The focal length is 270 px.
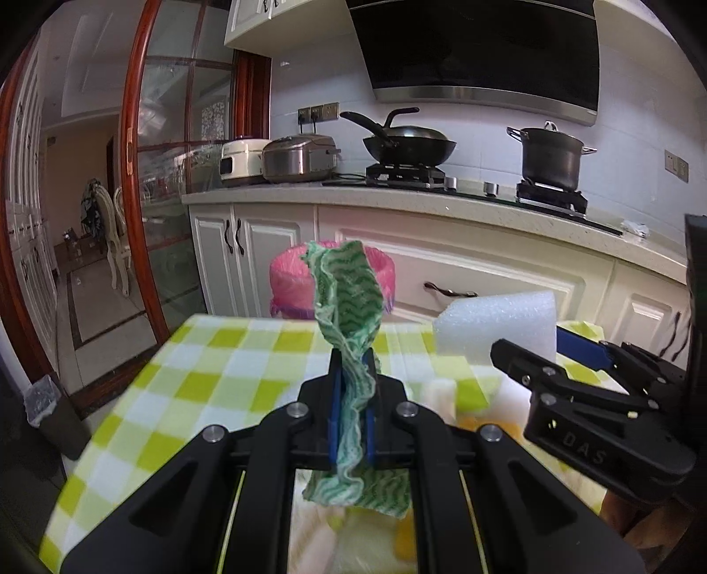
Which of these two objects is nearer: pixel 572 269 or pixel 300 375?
pixel 300 375

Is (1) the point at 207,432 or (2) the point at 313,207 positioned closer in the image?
(1) the point at 207,432

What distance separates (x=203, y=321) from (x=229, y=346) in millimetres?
107

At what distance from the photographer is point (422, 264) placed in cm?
60.5

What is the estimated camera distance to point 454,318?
167 mm

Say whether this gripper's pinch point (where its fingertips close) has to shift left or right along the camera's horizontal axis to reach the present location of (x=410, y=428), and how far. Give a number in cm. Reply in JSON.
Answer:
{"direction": "right", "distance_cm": 1.7}

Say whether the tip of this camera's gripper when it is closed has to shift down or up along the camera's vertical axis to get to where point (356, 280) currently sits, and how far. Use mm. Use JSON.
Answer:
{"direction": "up", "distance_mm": 39}

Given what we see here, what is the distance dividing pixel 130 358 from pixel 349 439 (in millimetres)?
1690

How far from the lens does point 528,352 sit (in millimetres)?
123

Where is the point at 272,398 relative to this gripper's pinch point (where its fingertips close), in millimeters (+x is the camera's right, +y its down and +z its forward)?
(-94, 93, 164)

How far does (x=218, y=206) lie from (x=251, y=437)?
1026 millimetres

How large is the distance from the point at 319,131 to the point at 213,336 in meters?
1.18

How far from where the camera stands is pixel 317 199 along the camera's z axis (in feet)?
2.14

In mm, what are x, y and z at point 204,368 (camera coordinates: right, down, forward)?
(-207, 110, 332)

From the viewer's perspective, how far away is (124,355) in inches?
45.54

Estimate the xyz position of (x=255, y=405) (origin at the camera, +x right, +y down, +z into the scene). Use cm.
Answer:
(-11.3, 13.3, 28.2)

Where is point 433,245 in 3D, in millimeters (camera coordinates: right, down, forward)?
(178, -100, 578)

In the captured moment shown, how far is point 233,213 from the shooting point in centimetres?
87.6

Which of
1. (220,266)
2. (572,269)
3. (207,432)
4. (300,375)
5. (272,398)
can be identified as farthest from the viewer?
(220,266)

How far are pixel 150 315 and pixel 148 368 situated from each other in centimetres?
105.5

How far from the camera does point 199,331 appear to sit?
0.41m

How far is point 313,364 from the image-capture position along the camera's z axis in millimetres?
355

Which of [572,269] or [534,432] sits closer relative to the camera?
[534,432]

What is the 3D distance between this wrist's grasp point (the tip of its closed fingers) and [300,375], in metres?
0.23

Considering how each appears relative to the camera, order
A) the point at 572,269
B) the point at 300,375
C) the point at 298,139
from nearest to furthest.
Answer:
the point at 300,375, the point at 572,269, the point at 298,139

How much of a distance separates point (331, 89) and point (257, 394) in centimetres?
135.9

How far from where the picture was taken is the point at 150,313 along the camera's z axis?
108.8 centimetres
